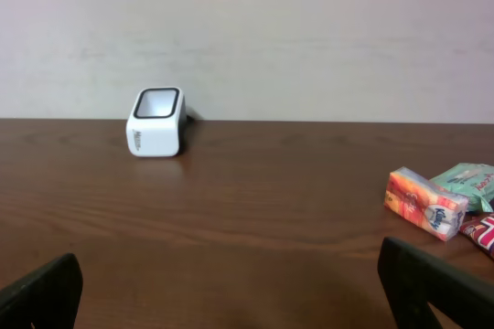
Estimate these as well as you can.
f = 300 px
Is the orange pack on the gripper's right or left side?
right
gripper to the scanner: go left or go right?
left
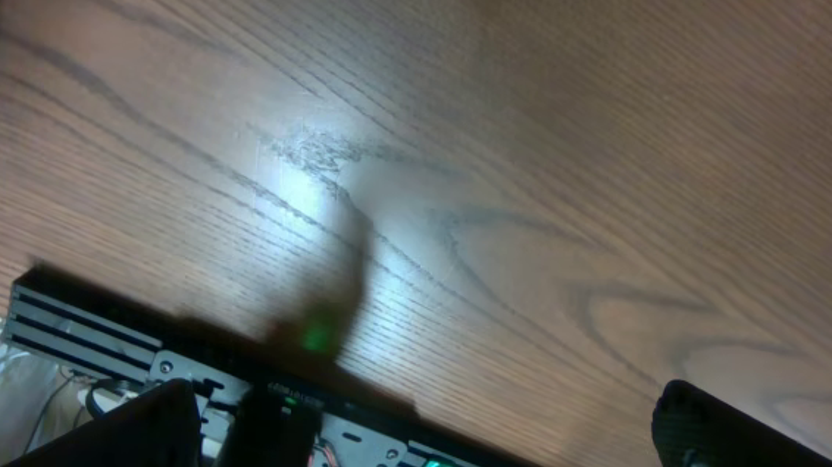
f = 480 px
Is the black rail at [97, 326] on the gripper's right or left side?
left
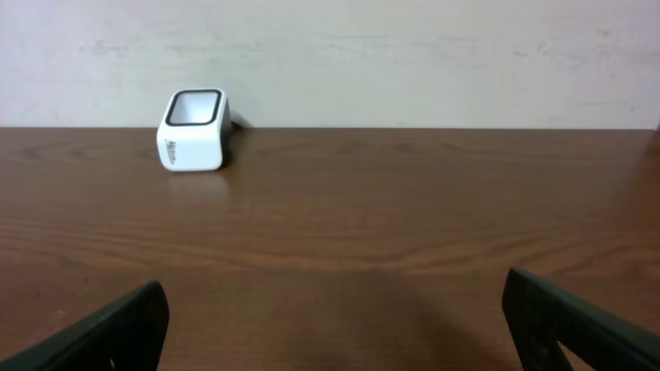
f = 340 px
Is the scanner on the gripper's right or left side?
left
